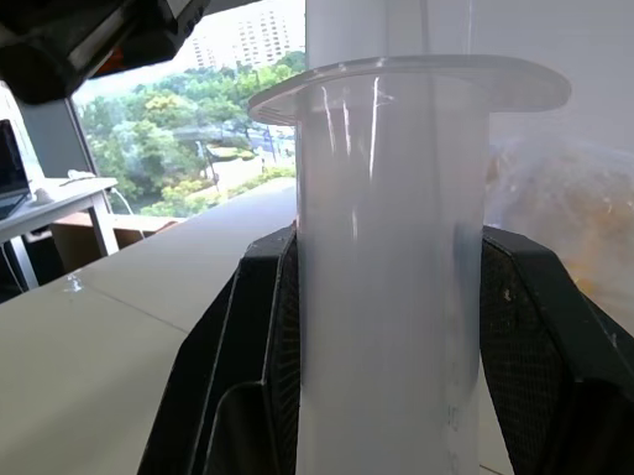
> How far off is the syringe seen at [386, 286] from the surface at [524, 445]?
about 1.2 inches
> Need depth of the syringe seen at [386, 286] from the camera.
about 3.2 inches
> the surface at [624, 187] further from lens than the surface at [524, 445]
yes
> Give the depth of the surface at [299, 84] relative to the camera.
about 3.3 inches
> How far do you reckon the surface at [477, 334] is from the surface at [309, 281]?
about 1.2 inches
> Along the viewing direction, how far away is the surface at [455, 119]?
about 3.2 inches
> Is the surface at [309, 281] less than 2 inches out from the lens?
no
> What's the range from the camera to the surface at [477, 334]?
about 3.3 inches
